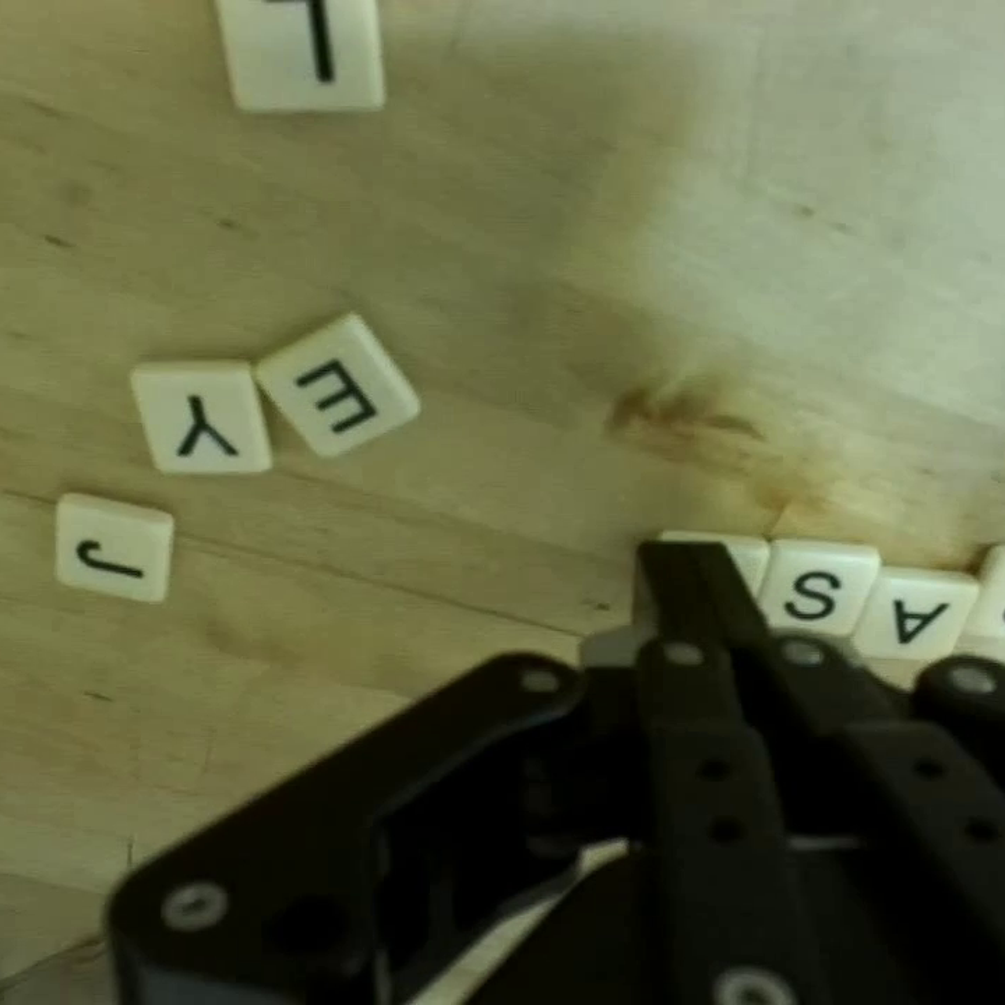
From the middle of the image, which direction, left or right, should a sideways sweep go so that it reaches the border having never met the partly hidden tile at (822, 574)?
1: right
2: left
2
Suppose a calibration error shifted a marker from the partly hidden tile at (822, 574) to the small square cream-coloured tile at (115, 535). In which direction is the shift, left or right?
1: right
2: left
2
